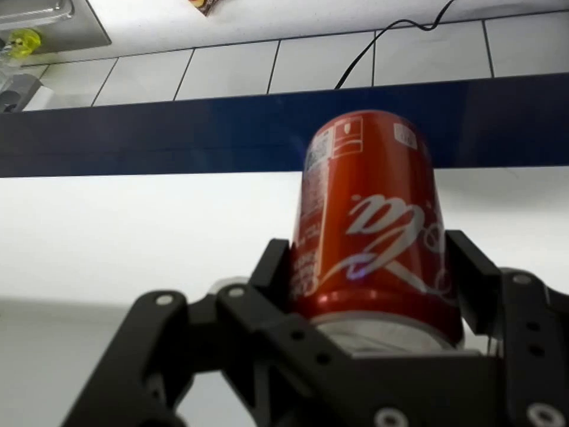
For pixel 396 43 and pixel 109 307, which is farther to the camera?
pixel 396 43

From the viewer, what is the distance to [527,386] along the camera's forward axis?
7.8cm

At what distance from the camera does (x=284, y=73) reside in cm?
87.0

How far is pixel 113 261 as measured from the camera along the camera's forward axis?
1.332 ft

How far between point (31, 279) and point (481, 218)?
462 mm

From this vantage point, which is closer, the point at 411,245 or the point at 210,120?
the point at 411,245

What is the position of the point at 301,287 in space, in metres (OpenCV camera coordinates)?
(0.005, 0.023, 0.138)

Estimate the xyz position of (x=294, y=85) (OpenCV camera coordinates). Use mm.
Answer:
(19, -249, 842)

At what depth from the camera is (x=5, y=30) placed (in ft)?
3.430

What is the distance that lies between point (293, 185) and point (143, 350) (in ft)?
0.604

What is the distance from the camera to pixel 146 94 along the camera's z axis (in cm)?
93.9

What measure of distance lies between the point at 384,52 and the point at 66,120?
2.160 ft

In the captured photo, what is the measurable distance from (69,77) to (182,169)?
0.943 meters

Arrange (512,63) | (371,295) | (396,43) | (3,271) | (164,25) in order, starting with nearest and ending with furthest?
(371,295), (3,271), (512,63), (396,43), (164,25)

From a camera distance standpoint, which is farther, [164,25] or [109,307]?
[164,25]

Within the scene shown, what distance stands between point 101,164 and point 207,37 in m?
0.757

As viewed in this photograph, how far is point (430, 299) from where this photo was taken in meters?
0.128

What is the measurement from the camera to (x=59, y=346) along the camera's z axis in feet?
1.861

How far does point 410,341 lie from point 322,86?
2.480 feet

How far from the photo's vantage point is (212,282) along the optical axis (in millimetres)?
410

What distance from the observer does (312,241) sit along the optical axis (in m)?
0.147

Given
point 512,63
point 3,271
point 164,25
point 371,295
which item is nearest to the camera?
point 371,295

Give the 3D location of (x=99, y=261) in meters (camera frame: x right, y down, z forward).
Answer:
(-0.177, 0.046, 0.414)
